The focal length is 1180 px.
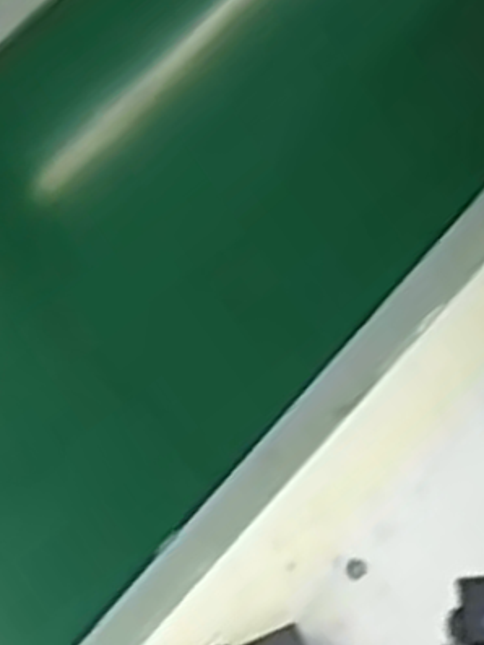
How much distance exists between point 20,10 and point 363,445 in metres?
0.371

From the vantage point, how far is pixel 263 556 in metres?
0.598

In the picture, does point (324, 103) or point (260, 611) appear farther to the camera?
point (324, 103)

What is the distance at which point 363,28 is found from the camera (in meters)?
1.008

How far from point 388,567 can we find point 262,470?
8.1 centimetres

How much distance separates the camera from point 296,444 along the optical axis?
24.36 inches

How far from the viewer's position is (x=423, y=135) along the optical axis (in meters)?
1.048

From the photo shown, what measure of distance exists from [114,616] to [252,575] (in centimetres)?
7.5

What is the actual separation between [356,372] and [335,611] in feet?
0.402

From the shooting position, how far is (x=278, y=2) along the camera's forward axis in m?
1.035

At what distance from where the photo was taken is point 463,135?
1034 millimetres

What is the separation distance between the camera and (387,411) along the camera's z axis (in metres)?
0.616

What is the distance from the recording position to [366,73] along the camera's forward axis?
1.032 meters

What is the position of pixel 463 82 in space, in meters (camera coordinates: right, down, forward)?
(0.190, -0.206, 0.996)

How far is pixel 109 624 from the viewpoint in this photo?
0.613 metres

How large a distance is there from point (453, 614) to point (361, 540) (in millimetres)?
58

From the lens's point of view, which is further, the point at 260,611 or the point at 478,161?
the point at 478,161

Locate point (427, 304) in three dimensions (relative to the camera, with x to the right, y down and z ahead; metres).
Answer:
(0.101, -0.010, 0.637)

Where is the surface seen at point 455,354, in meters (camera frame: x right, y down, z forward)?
(0.112, 0.017, 0.619)

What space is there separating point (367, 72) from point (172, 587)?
57.1cm

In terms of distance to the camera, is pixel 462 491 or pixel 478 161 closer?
pixel 462 491
